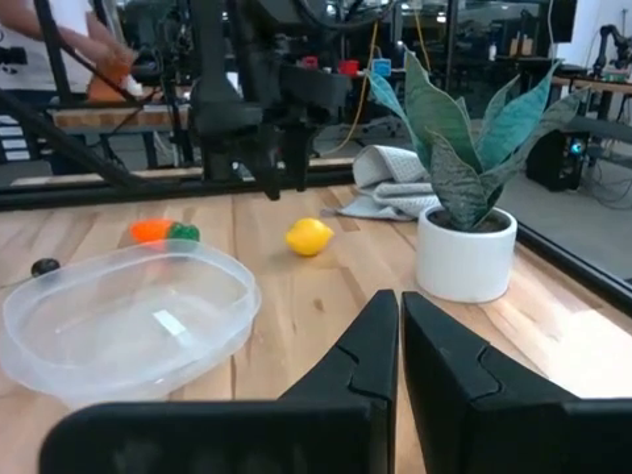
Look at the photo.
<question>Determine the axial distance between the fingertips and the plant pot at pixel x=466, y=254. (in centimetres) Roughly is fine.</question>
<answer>About 28 centimetres, forward only.</answer>
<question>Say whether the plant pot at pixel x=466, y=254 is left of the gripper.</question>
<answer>no</answer>
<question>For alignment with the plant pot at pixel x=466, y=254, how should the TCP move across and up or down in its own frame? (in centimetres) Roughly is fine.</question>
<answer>Go 8 centimetres to the right and 11 centimetres down.</answer>
